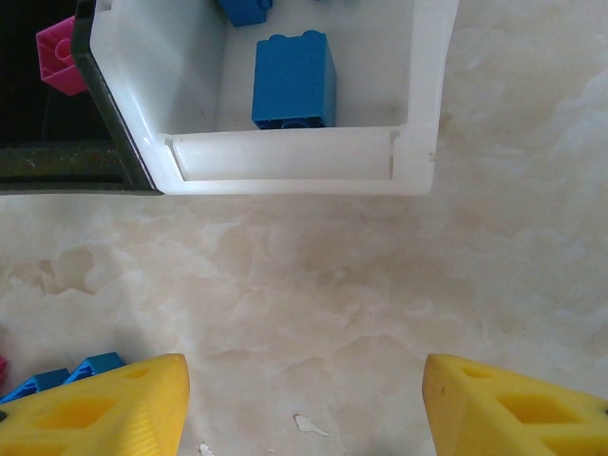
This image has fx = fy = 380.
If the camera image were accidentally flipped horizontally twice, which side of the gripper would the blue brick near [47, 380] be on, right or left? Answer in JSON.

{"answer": "left"}

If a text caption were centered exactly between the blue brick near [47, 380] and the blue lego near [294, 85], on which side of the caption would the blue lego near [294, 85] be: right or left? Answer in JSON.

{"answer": "right"}

